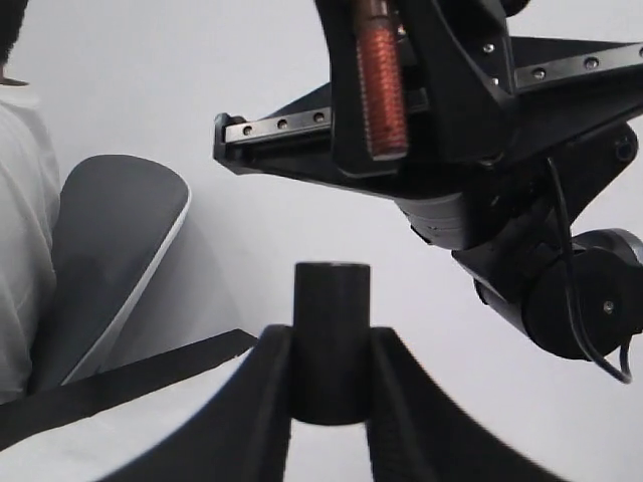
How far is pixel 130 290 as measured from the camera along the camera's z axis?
75.2 cm

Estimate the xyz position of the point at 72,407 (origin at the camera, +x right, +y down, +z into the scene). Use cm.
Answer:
(-28.2, 21.2, 56.6)

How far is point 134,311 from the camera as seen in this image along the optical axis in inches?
37.98

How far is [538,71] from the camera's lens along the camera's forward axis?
158 millimetres

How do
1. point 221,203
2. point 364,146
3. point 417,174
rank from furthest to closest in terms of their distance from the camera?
point 221,203
point 417,174
point 364,146

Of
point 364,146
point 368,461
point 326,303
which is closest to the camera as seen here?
point 326,303

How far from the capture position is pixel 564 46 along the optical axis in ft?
0.521

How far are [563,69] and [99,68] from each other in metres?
0.971

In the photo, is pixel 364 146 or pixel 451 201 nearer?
pixel 364 146

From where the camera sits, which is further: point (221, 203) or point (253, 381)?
point (221, 203)

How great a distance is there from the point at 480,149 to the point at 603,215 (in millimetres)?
530

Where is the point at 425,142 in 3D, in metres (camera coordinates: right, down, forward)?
(0.033, -0.025, 0.160)

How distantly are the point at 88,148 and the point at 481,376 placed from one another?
819mm

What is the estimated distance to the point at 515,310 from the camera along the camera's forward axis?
0.880 feet

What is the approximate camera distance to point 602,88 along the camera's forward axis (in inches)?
6.13

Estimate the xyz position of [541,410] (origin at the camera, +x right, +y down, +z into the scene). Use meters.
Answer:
(0.286, 0.250, 0.656)

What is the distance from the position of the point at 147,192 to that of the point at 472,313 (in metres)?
0.550

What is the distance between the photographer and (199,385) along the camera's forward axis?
27.13 inches

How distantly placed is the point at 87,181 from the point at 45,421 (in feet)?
1.530

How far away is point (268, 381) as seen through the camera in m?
0.088

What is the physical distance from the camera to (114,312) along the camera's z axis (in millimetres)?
749

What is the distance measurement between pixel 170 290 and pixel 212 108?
35.1 cm
